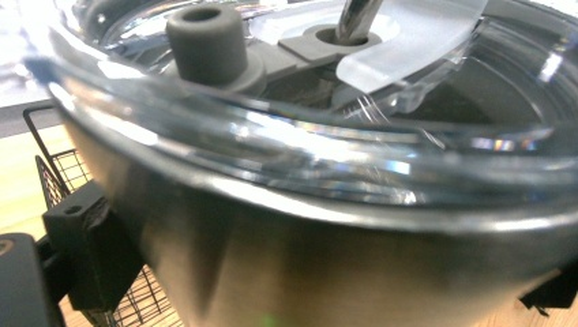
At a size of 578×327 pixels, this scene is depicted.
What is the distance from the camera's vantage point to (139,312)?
0.226 meters

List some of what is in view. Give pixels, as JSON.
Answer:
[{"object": "steel wall", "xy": [341, 271]}, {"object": "clear plastic lid", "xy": [352, 90]}]

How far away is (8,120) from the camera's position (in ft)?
4.501

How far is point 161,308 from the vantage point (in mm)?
233

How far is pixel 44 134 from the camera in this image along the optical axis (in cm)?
38.7

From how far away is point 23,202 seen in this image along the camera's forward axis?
11.89 inches

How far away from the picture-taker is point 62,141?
0.380 m

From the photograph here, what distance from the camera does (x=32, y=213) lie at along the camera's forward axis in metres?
0.292
